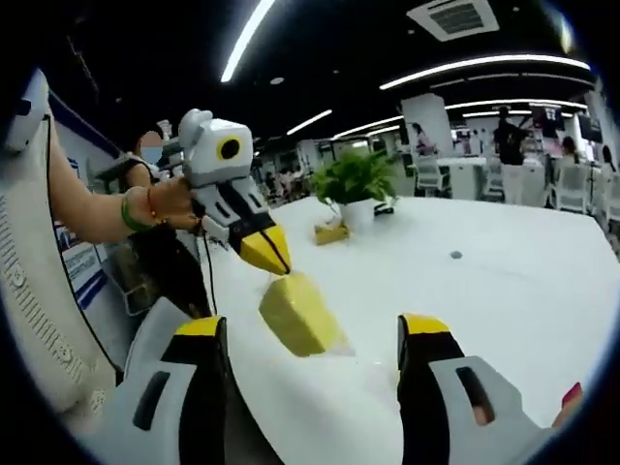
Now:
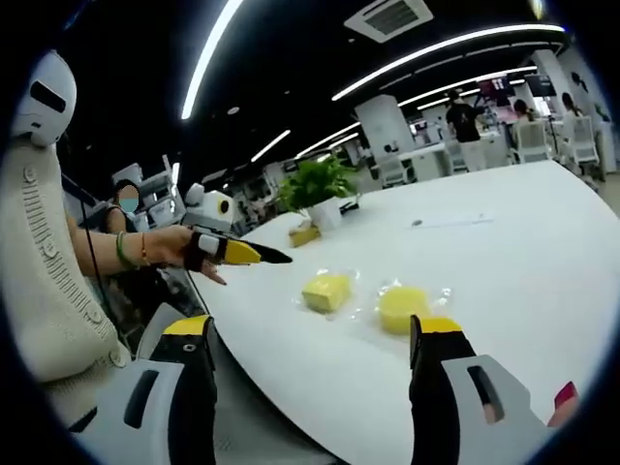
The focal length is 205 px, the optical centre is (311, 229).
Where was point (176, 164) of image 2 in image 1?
hidden
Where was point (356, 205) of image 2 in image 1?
[391, 210]
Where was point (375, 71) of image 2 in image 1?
[429, 68]
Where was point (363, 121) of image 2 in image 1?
[407, 116]
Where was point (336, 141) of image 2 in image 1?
[375, 130]
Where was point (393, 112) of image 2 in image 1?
[439, 114]
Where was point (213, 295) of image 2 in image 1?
[221, 279]
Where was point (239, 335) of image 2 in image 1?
[241, 343]
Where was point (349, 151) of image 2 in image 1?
[386, 142]
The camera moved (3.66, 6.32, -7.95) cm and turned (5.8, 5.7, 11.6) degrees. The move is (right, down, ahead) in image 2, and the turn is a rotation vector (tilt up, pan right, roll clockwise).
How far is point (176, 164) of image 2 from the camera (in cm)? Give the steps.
Match in image 1: hidden, so can't triangulate
Depth by eye ~ 365.3 cm
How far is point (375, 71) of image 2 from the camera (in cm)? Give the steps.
Match in image 1: (429, 68)
Lens distortion: too large to triangulate
Depth by eye ~ 300.6 cm
